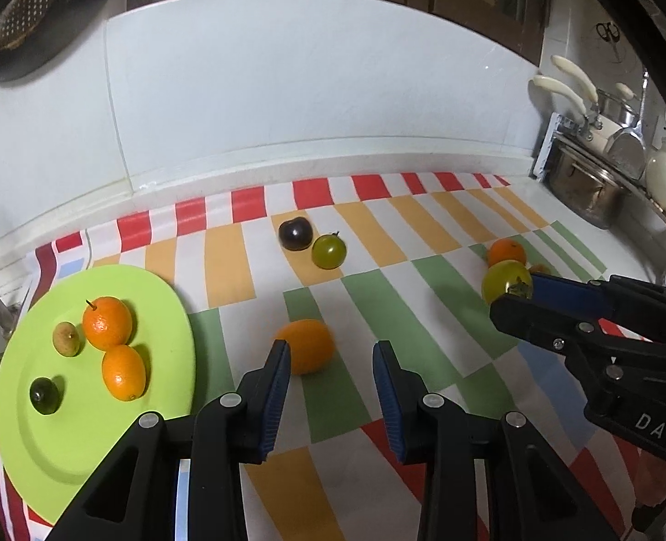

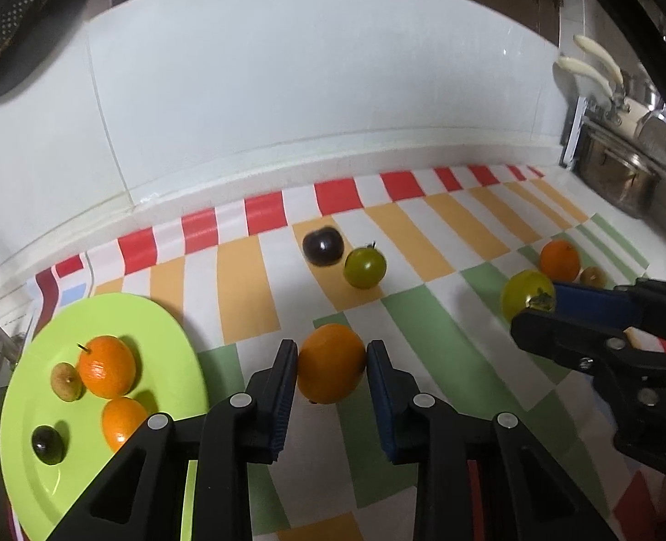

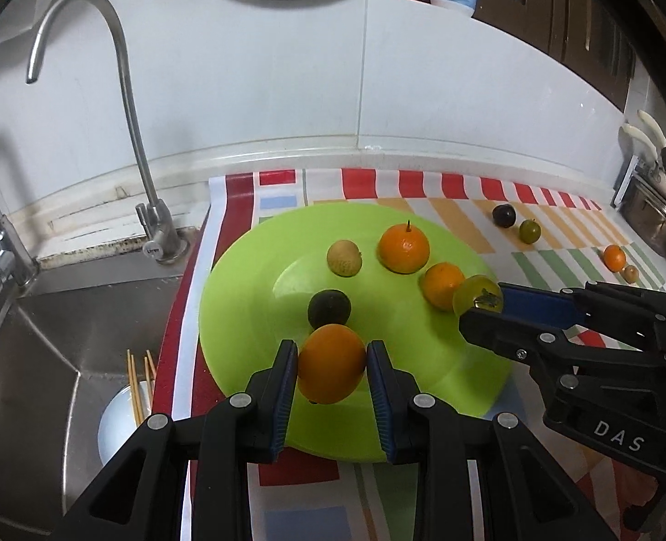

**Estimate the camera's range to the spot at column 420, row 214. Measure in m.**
0.30 meters.

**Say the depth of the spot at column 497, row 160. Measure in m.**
0.35 meters.

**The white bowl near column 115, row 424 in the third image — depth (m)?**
0.13 meters.

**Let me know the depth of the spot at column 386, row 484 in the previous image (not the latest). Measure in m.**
0.10 meters.

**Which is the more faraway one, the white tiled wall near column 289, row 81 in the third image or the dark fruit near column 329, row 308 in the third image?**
The white tiled wall.

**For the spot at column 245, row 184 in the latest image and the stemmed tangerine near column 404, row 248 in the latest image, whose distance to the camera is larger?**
The spot at column 245, row 184 in the latest image.

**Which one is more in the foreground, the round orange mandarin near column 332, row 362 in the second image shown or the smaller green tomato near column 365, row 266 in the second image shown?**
The round orange mandarin.

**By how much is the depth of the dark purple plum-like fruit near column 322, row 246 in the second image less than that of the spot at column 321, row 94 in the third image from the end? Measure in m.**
0.07 meters.

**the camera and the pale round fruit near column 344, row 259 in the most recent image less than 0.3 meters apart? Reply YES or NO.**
YES.

